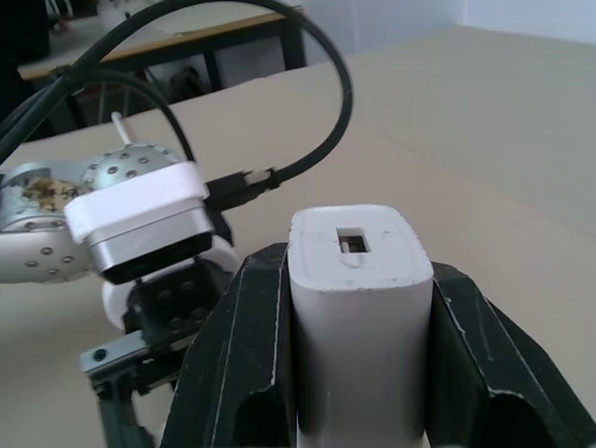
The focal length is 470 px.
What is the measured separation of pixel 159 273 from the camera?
20.8 cm

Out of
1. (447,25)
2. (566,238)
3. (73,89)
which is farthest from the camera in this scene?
(447,25)

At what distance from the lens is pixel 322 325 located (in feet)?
0.23

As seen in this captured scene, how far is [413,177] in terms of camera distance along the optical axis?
0.42 m

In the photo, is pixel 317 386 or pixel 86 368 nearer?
pixel 317 386

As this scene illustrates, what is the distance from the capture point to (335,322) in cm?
6.8

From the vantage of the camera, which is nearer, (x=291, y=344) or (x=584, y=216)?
(x=291, y=344)

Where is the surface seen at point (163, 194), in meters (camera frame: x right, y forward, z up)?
(-0.047, 0.167, 0.010)

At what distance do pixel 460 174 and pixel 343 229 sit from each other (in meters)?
0.36

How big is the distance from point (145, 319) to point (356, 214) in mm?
140

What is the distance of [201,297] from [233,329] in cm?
14.6

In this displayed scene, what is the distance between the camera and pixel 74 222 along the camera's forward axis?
161 mm

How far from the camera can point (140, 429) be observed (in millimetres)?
187

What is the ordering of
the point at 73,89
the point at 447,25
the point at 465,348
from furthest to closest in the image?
the point at 447,25 → the point at 73,89 → the point at 465,348

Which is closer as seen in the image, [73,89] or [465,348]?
[465,348]

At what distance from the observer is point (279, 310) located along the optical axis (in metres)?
0.07

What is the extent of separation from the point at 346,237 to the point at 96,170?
8.20 inches

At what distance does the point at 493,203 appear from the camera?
1.207 ft

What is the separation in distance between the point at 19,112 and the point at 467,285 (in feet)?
0.69

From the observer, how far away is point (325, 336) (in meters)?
0.07

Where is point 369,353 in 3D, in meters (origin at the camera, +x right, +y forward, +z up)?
(0.011, 0.070, -0.019)

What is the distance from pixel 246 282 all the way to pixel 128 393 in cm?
14.7

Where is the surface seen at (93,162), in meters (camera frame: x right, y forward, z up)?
(-0.113, 0.261, 0.034)
